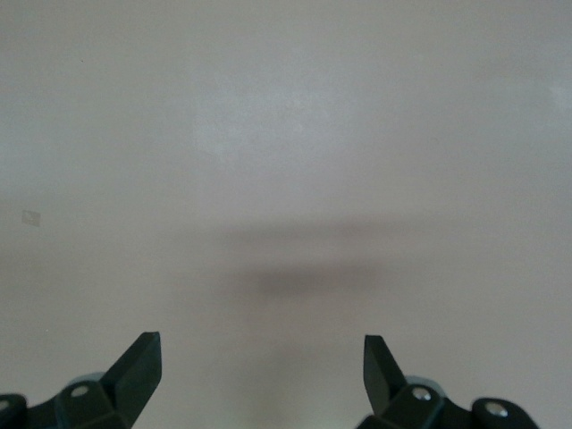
Input: So how far away from us is the surface at [445, 281] in this picture in cm?
Output: 56.9 centimetres
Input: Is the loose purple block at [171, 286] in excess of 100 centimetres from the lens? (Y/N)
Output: I'd need a view that shows the loose purple block, and this one doesn't.
Input: Locate the table with one point.
Output: [260, 349]
